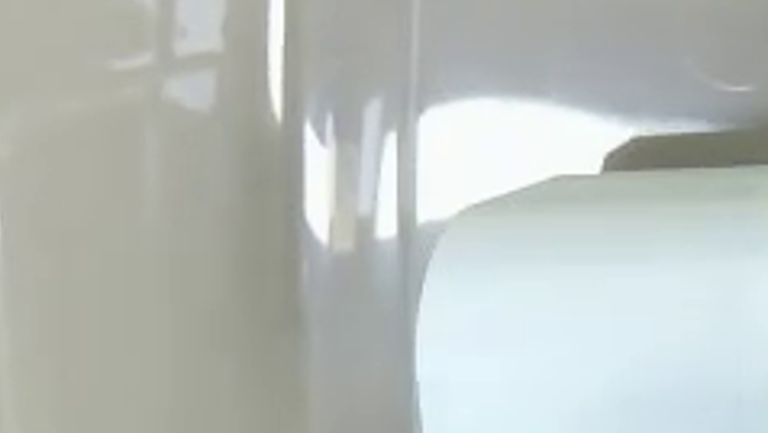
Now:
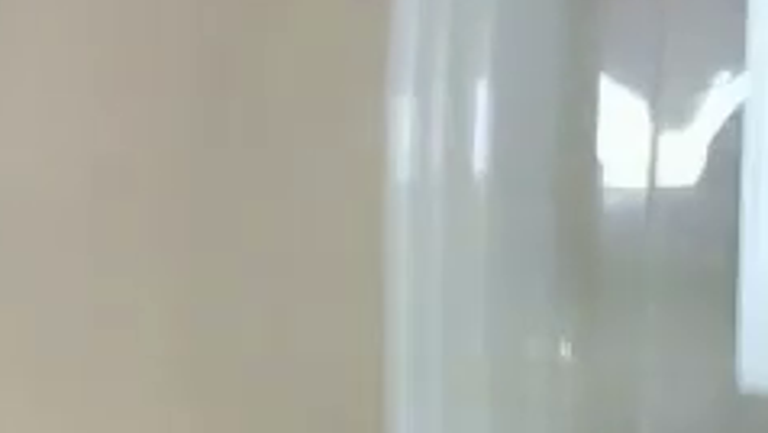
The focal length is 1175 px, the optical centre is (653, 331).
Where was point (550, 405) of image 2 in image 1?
out of view
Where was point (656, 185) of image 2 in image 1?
out of view
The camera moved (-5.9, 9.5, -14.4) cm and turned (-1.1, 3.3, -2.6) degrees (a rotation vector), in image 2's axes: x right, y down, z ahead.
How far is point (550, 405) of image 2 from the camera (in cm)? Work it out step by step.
In image 1: out of view, so can't triangulate
Depth ≈ 38.3 cm
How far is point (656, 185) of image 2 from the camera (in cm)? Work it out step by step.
In image 1: out of view, so can't triangulate
Depth ≈ 36.3 cm
